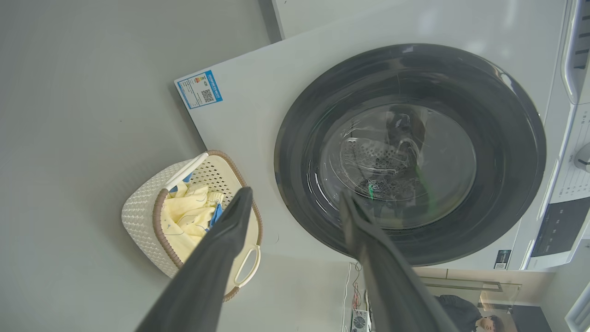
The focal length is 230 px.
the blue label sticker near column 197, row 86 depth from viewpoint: 49.7 centimeters
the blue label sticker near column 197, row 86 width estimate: 6.4 centimeters
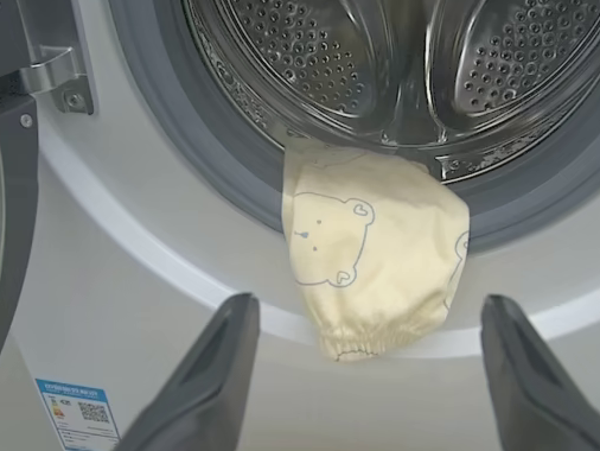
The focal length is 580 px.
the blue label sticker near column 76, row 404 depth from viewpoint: 51.1 centimeters
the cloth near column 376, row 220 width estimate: 11.5 centimeters
